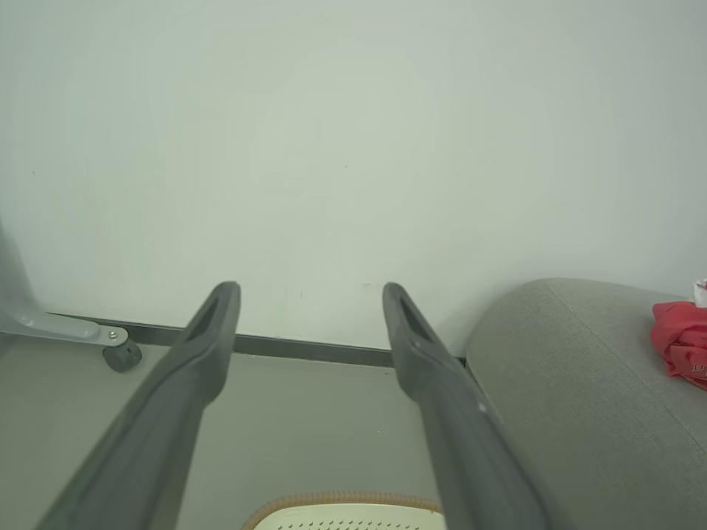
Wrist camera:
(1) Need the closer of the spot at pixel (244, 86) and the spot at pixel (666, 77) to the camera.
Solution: spot at pixel (244, 86)
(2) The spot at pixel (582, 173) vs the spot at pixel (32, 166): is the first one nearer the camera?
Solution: No.
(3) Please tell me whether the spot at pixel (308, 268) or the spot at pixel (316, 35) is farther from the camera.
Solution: spot at pixel (308, 268)
